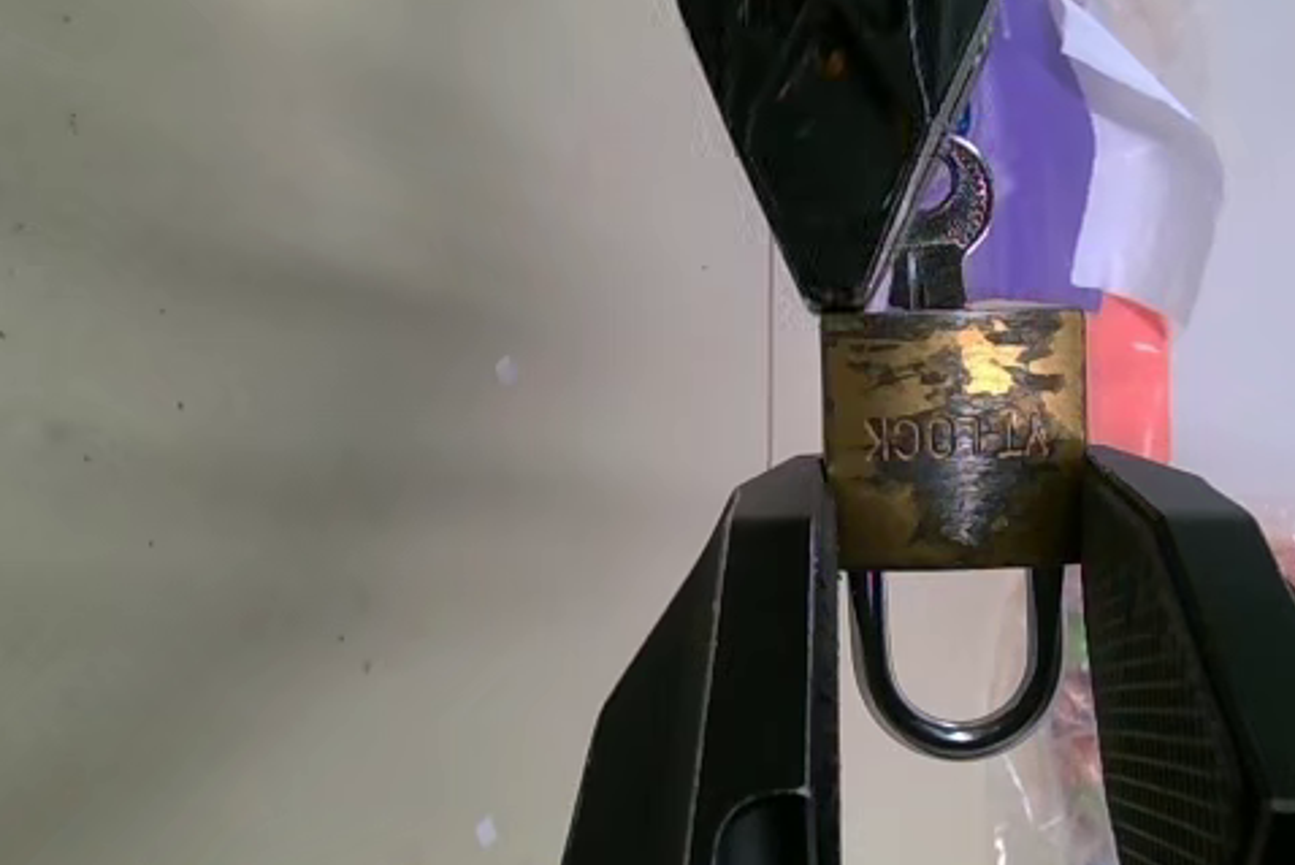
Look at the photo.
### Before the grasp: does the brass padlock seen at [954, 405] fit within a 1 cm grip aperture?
No

